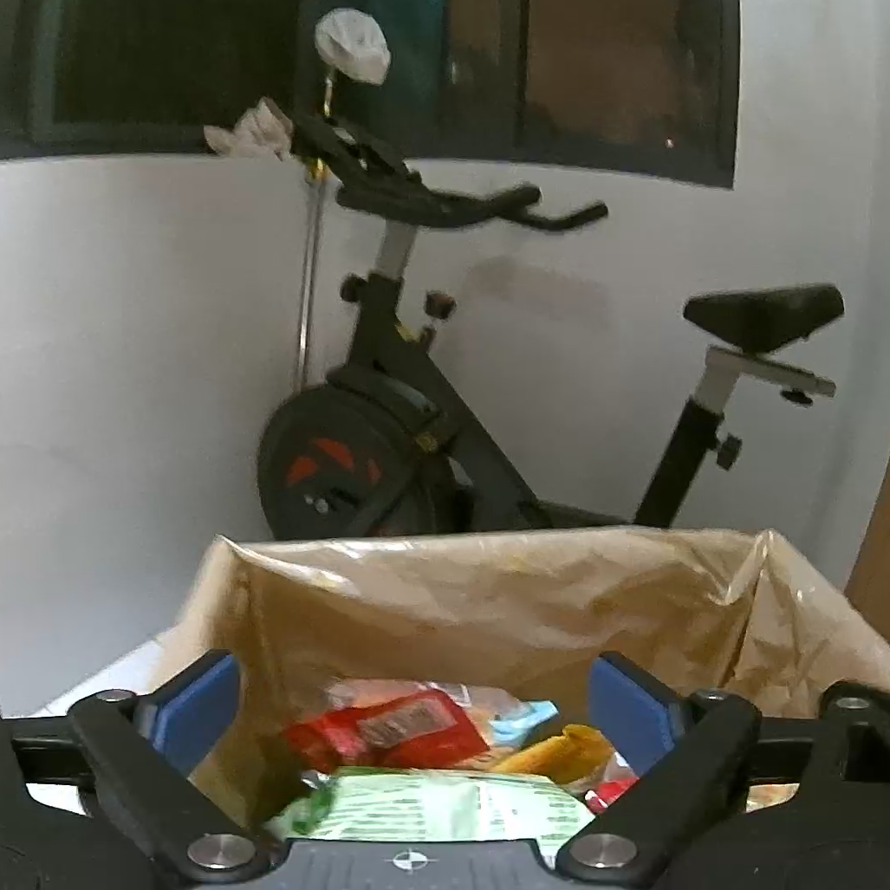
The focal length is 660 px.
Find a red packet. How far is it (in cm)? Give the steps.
Location: (413, 731)
Opposite edges: (303, 758), (471, 720)
Apparent size = sqrt((471 - 303)^2 + (758 - 720)^2) = 172 px
Real size: about 7.1 cm
Depth = focal length * real size / apparent size = 660 * 7.1 / 172 = 27.2 cm
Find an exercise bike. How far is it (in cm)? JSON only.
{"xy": [380, 450], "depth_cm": 117.6}
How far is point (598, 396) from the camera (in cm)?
124.1
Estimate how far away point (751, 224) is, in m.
0.97
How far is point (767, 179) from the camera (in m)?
0.92
